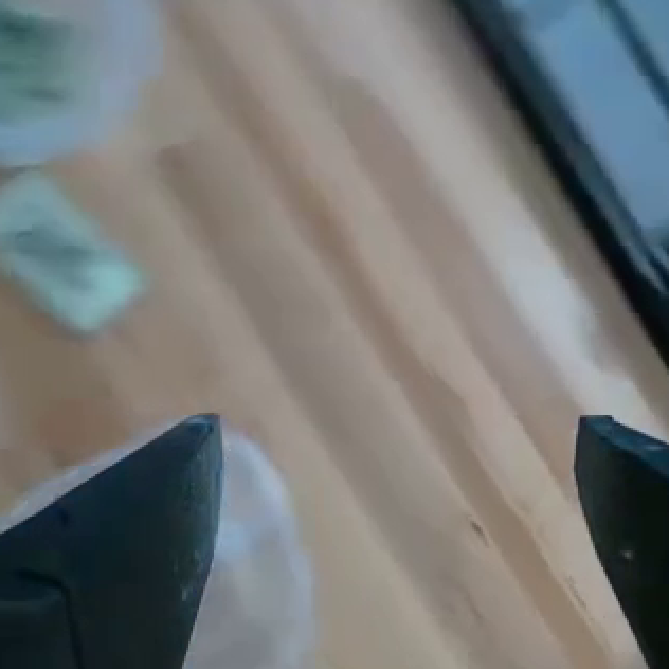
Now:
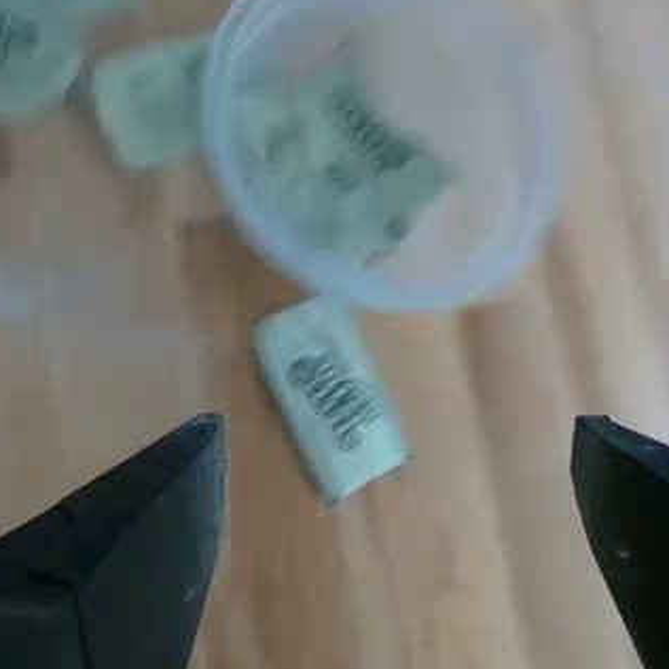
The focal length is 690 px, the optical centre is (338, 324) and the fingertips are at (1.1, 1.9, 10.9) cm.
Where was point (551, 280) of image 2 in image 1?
[234, 117]
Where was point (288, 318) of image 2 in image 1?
out of view
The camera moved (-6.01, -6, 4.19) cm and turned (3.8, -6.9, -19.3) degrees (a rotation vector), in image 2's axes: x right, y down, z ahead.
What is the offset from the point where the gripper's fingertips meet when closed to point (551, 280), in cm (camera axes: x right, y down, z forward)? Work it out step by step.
In image 1: (234, 117)
Lens distortion: small
Without the rotation = (234, 117) rotated by (-3.8, 6.9, 19.3) degrees = (382, 158)
Shift in x = 382 - 551 = -169 px
Pixels from centre = 382 - 338 = 44 px
Depth = (focal length * move right - pixels from centre * move ahead) / shift = (690 * (-6.01) - 44 * 4.19) / (-169) = (-4146.9 - 184.36) / (-169) = -4331.26 / (-169) = 25.6 cm
Right of the camera = (x - centre x) * depth / focal length = (551 - 338) * 25.6 / 690 = 7.9 cm
Down from the camera = (y - centre y) * depth / focal length = (280 - 324) * 25.6 / 690 = -1.6 cm
From the fingertips = (right, down, depth) - fingertips = (7.9, -1.6, 25.6) - (1.1, 1.9, 10.9) = (6.8, -3.5, 14.7) cm
Between the fingers? no
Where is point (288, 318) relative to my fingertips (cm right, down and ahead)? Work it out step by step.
In image 1: out of view, so can't triangulate
Depth ~ 22.5 cm
Right of the camera = (x - centre x) * depth / focal length = (288 - 338) * 22.5 / 690 = -1.6 cm
Down from the camera = (y - centre y) * depth / focal length = (318 - 324) * 22.5 / 690 = -0.2 cm
From the fingertips = (right, down, depth) - fingertips = (-1.6, -0.2, 22.5) - (1.1, 1.9, 10.9) = (-2.7, -2.1, 11.6) cm
Between the fingers? no
